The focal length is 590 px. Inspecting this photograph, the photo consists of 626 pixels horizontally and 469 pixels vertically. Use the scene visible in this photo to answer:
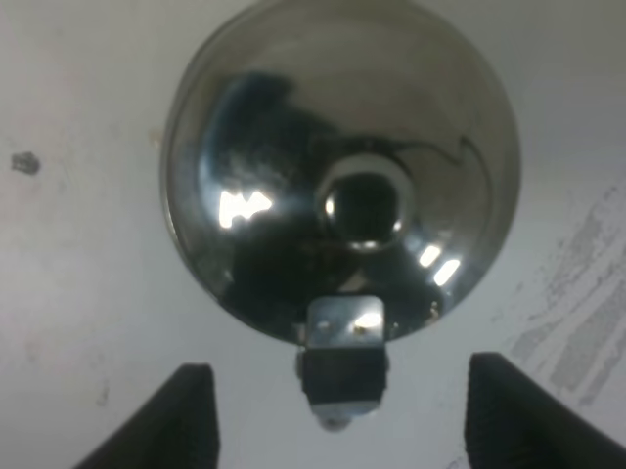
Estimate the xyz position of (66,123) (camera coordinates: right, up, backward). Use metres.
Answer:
(-0.083, 0.037, -0.200)

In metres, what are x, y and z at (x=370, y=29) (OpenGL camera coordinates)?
(0.010, 0.039, -0.114)

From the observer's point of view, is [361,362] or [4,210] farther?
[4,210]

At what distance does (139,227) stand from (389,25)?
0.420ft

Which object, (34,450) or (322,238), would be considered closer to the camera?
(322,238)

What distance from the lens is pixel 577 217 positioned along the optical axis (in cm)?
22.4

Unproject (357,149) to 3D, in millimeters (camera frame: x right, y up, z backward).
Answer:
(8, 16, -113)

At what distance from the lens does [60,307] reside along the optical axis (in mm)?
215

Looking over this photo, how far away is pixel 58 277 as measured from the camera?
212mm

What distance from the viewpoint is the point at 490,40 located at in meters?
0.207

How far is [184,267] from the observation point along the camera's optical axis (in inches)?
8.47

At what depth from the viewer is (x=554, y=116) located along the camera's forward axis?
0.215 meters

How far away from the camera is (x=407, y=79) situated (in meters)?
0.115

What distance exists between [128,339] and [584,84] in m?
0.188

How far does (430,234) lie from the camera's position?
0.121 m

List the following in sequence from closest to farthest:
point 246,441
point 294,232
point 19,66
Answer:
point 294,232, point 19,66, point 246,441

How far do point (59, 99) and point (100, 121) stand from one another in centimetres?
1.4

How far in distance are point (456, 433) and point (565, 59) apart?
0.485 feet

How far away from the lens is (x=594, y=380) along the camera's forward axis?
0.789ft

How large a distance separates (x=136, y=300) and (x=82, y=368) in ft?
0.109

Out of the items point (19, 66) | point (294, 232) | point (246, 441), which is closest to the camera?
point (294, 232)

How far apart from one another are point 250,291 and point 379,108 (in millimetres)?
44

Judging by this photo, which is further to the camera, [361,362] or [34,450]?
[34,450]
